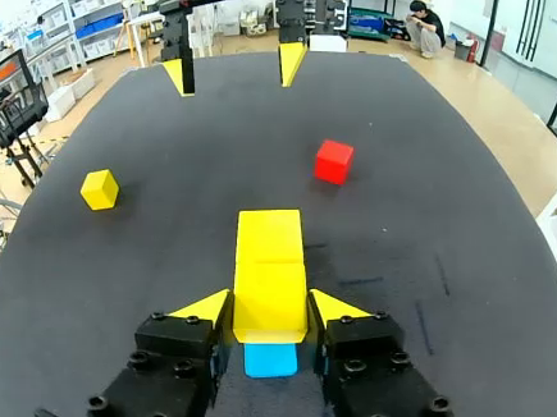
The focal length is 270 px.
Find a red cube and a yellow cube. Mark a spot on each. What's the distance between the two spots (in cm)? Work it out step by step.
Red cube: at (336, 156), depth ~ 25.5 cm
Yellow cube: at (99, 191), depth ~ 23.4 cm
Gap across the image ~ 24.1 cm
Depth gap = 25.5 - 23.4 = 2.1 cm
Distance = sqrt(gap across the image**2 + depth gap**2) = sqrt(24.1**2 + 2.1**2) = 24.2 cm
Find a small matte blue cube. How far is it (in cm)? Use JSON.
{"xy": [266, 358], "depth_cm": 13.4}
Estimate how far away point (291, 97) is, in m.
0.395
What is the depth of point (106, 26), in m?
2.895
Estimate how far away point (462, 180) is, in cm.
27.1
